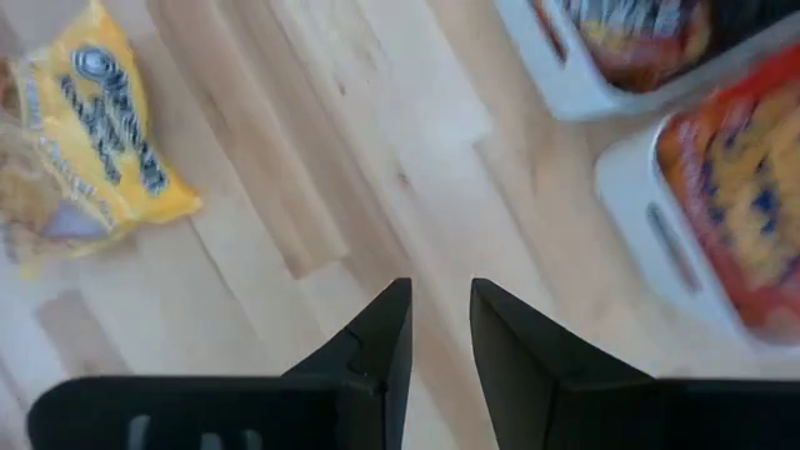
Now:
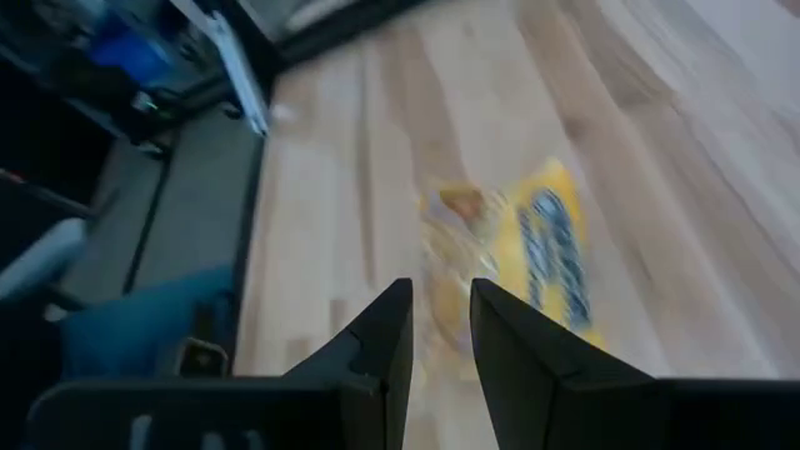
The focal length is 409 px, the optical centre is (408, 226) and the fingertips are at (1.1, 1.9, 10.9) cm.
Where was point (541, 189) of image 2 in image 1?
[81, 45]
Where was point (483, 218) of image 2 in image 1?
[20, 96]
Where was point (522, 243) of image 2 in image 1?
[80, 121]
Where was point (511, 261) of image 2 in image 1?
[75, 144]
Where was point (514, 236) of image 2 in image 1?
[66, 112]
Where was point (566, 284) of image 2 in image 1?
[133, 146]
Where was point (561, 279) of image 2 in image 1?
[129, 143]
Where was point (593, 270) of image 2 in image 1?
[169, 123]
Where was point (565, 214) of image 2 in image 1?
[117, 68]
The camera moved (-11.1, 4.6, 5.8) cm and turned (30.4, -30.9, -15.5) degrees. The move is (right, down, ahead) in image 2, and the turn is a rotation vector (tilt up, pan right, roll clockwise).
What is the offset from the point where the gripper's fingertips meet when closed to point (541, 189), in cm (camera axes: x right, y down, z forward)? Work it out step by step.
Match in image 1: (81, 45)
Lens distortion: small
With the camera's turn undone = (81, 45) rotated by (-30.4, 30.9, 15.5) degrees = (384, 254)
Parallax in x = 384 - 541 = -157 px
Pixels from centre = 384 - 408 = -24 px
Depth = (focal length * move right - pixels from centre * move ahead) / parallax = (409 * (-11.1) - (-24) * 5.8) / (-157) = (-4539.9 - (-139.2)) / (-157) = -4400.7 / (-157) = 28.0 cm
Right of the camera = (x - centre x) * depth / focal length = (541 - 408) * 28.0 / 409 = 9.1 cm
Down from the camera = (y - centre y) * depth / focal length = (189 - 226) * 28.0 / 409 = -2.5 cm
Offset = (right, down, depth) - fingertips = (9.1, -2.5, 28.0) - (1.1, 1.9, 10.9) = (8.0, -4.4, 17.1) cm
Would closing now pinch that exact spot? no
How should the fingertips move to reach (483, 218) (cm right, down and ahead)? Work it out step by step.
Match in image 1: (20, 96)
Lens distortion: small
With the camera's turn undone = (20, 96) rotated by (-30.4, 30.9, 15.5) degrees = (334, 279)
Parallax in x = 334 - 483 = -149 px
Pixels from centre = 334 - 408 = -74 px
Depth = (focal length * move right - pixels from centre * move ahead) / parallax = (409 * (-11.1) - (-74) * 5.8) / (-149) = (-4539.9 - (-429.2)) / (-149) = -4110.7 / (-149) = 27.6 cm
Right of the camera = (x - centre x) * depth / focal length = (483 - 408) * 27.6 / 409 = 5.1 cm
Down from the camera = (y - centre y) * depth / focal length = (218 - 226) * 27.6 / 409 = -0.5 cm
Offset = (right, down, depth) - fingertips = (5.1, -0.5, 27.6) - (1.1, 1.9, 10.9) = (4.0, -2.4, 16.7) cm
Would closing now pinch that exact spot? no
